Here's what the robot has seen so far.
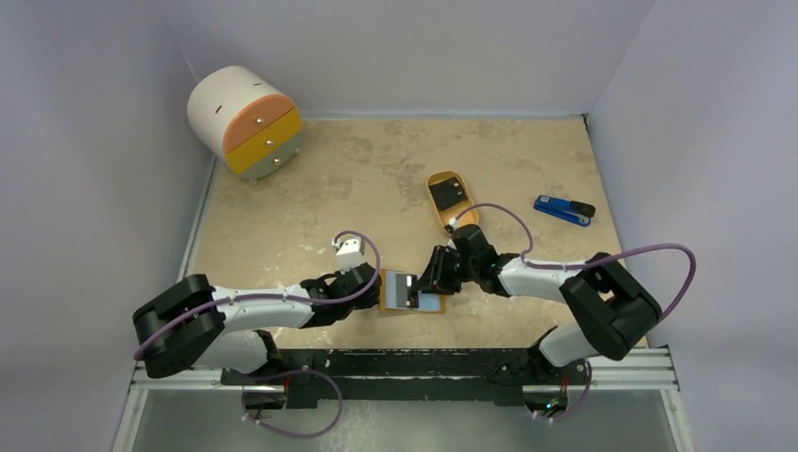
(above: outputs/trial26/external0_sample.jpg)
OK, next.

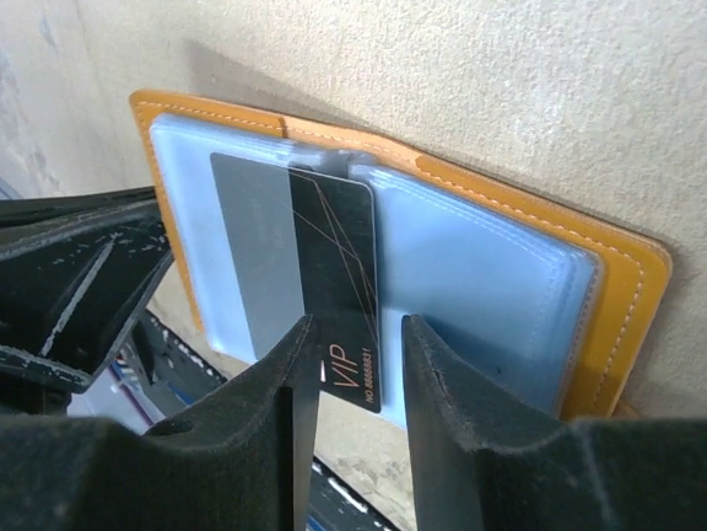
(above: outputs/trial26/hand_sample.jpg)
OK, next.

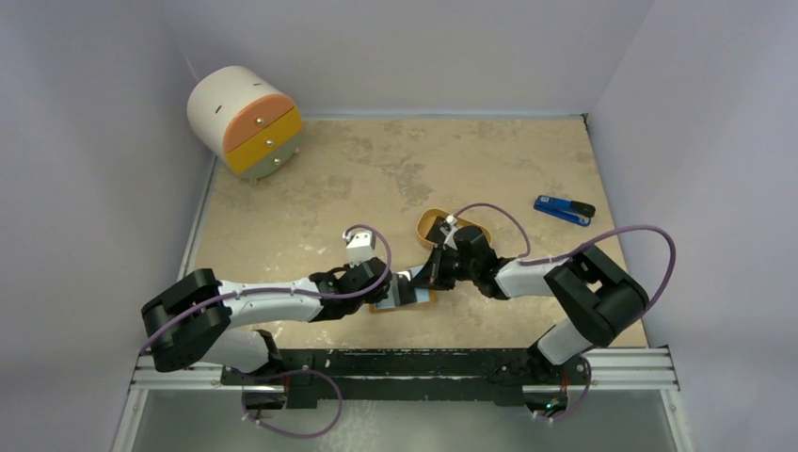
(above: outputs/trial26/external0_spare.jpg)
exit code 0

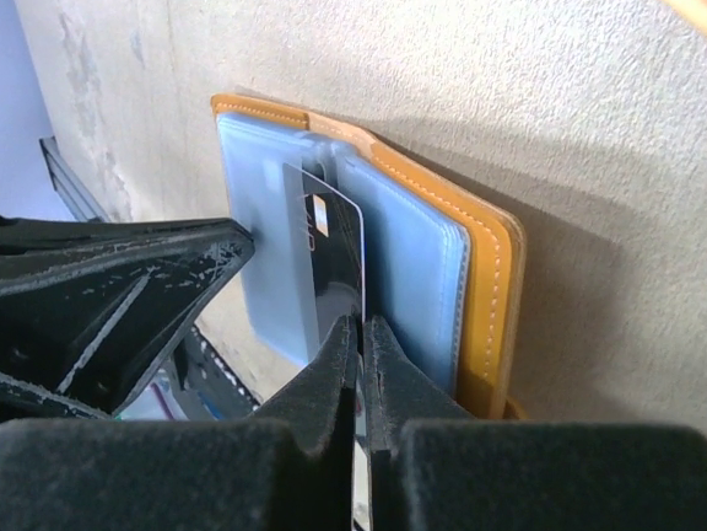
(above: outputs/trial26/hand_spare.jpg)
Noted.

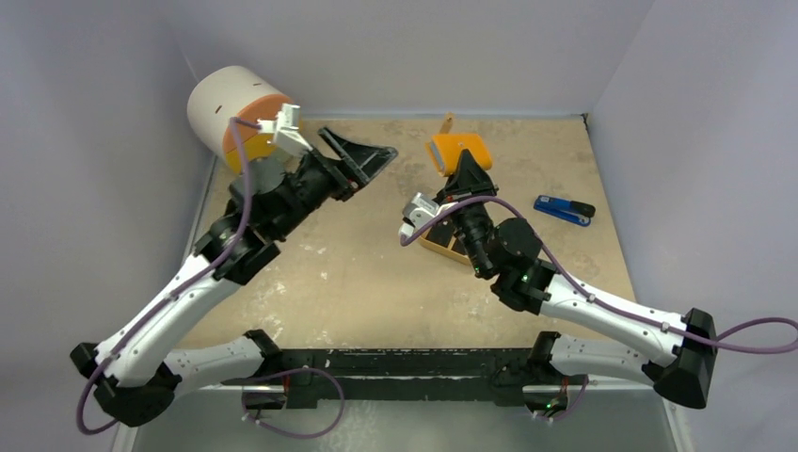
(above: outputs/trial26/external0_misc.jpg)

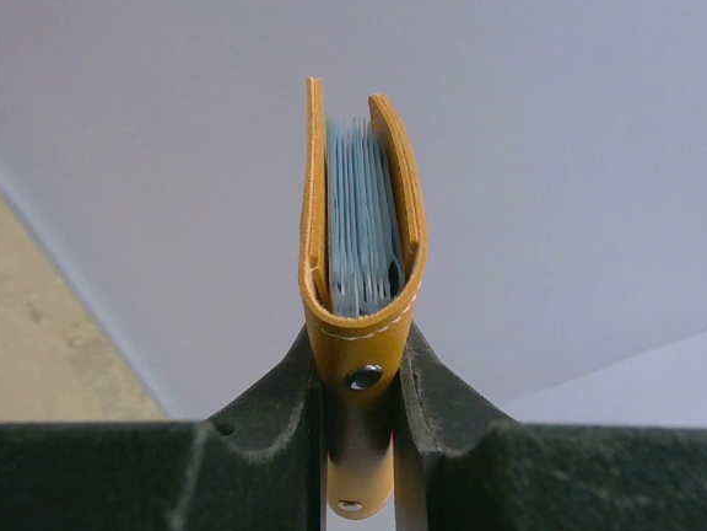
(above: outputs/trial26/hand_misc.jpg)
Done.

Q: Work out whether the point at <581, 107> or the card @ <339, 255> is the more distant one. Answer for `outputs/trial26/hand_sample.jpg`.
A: the card @ <339, 255>
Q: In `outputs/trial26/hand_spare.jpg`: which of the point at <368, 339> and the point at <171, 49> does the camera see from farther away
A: the point at <171, 49>
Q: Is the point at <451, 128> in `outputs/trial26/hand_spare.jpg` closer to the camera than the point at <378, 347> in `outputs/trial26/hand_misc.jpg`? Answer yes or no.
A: no
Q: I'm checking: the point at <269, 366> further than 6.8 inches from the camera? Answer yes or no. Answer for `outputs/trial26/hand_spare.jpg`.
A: yes
